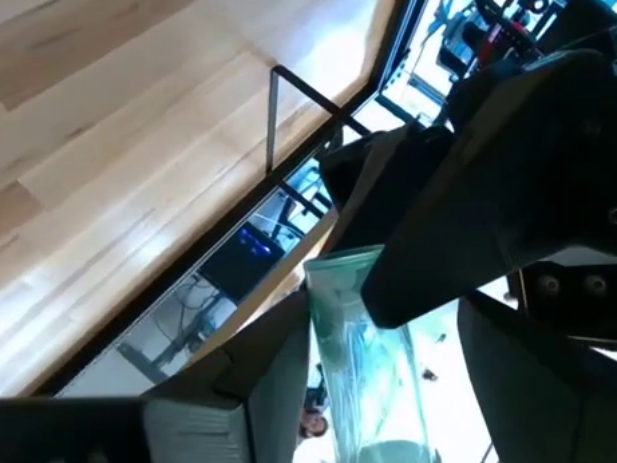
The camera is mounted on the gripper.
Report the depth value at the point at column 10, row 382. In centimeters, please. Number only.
41.7
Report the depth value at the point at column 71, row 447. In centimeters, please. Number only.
3.8
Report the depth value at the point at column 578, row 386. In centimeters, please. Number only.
5.7
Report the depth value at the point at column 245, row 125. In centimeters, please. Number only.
45.7
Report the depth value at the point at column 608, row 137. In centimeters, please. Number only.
11.5
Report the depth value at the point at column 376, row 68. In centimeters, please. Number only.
66.9
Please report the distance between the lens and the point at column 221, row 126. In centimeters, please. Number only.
41.9
